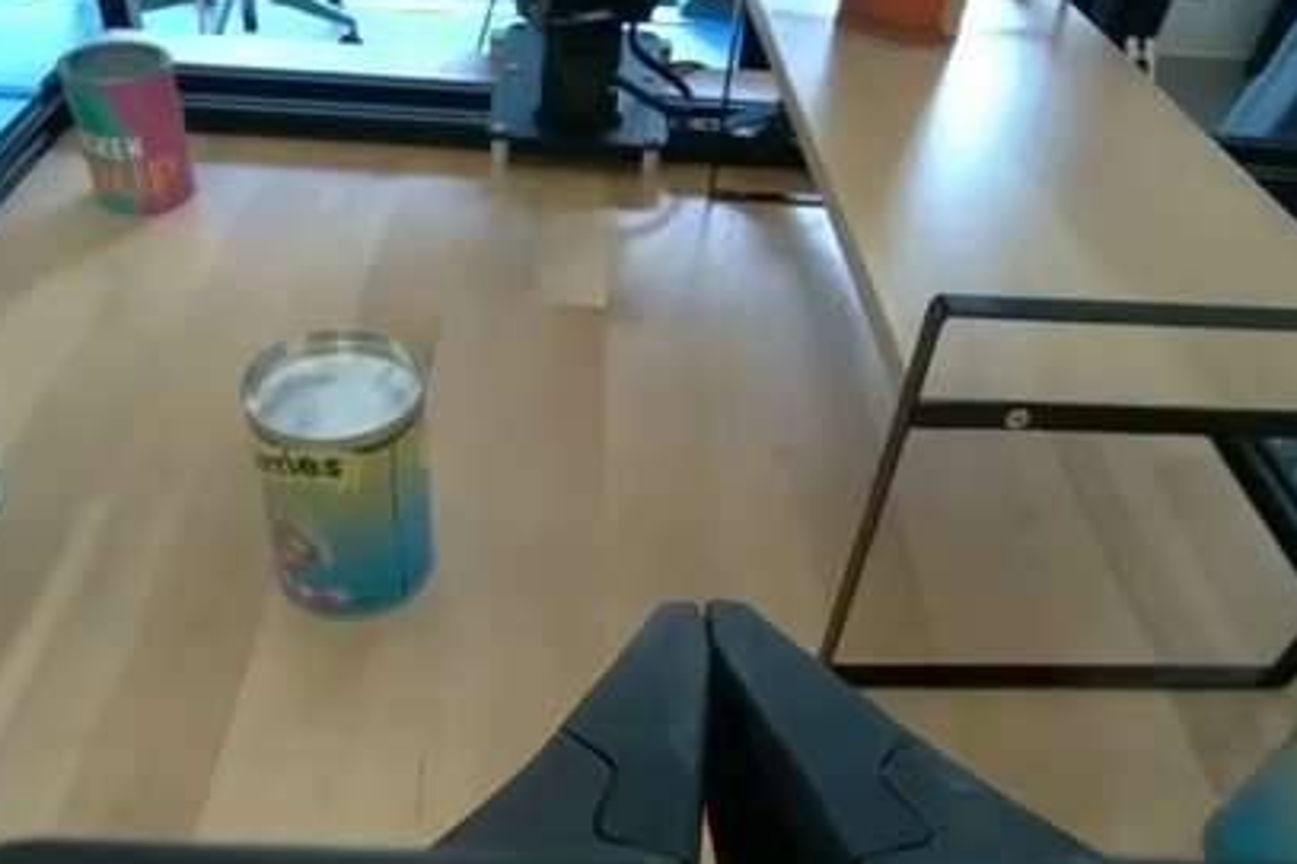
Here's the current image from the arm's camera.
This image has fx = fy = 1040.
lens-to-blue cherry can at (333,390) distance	0.386 m
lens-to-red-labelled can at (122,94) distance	0.607 m
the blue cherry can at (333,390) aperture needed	0.061 m
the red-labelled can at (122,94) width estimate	0.061 m
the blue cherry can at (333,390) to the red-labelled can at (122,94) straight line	0.346 m
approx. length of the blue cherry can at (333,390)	0.114 m
